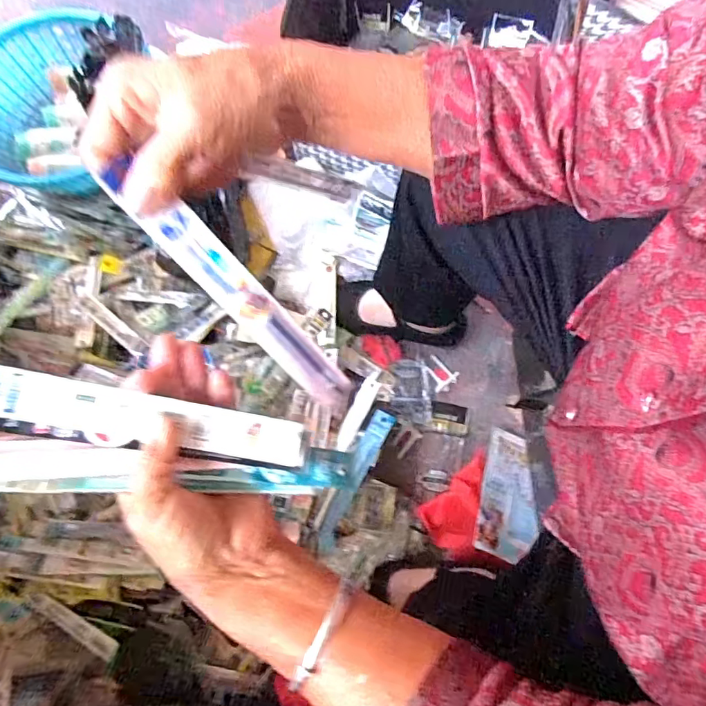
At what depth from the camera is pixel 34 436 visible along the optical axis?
272 millimetres

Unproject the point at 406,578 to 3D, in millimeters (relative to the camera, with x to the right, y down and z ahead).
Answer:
(70, 296, 636)

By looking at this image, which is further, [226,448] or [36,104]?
[36,104]

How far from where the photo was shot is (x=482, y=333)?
76.2 cm

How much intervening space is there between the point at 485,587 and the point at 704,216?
519 mm

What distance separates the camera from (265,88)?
0.841 ft

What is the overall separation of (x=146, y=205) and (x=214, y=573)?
7.51 inches

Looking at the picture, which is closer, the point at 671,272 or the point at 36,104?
the point at 671,272

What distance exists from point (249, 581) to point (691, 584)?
0.204 m

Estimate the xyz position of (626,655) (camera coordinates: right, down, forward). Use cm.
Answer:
(13.4, 14.8, 23.0)

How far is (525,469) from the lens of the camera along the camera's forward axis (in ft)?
2.282

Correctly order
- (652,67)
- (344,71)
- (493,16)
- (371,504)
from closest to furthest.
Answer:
(652,67) < (344,71) < (371,504) < (493,16)

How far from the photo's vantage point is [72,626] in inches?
24.45

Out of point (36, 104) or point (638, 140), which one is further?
point (36, 104)

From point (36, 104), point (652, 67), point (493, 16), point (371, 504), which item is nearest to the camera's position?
point (652, 67)

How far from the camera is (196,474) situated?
284mm

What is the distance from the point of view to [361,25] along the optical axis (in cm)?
88.8

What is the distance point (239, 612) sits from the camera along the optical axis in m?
0.257

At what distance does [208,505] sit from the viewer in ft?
0.890

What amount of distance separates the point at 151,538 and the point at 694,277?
0.907 feet

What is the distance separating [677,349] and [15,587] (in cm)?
78.6

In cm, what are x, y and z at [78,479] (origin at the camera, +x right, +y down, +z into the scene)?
(-14.5, 6.8, 27.1)

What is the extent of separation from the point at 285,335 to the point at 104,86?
148 mm
